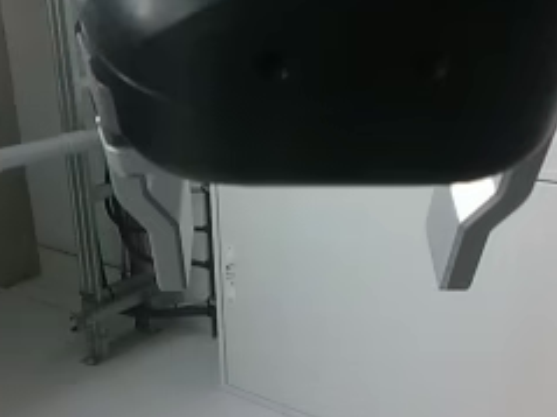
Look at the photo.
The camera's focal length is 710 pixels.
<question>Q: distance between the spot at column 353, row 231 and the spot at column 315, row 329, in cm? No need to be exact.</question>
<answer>Just about 28 cm.</answer>
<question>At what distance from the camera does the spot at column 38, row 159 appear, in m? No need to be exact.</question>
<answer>That's 1.65 m.</answer>
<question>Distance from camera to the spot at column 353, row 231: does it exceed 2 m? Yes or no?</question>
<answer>No.</answer>
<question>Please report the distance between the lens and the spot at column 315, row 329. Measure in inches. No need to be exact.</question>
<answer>Estimated at 65 in.</answer>
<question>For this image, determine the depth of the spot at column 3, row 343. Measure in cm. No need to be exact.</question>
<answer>222 cm from the camera.</answer>
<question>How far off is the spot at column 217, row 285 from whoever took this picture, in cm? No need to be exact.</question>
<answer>The depth is 182 cm.</answer>
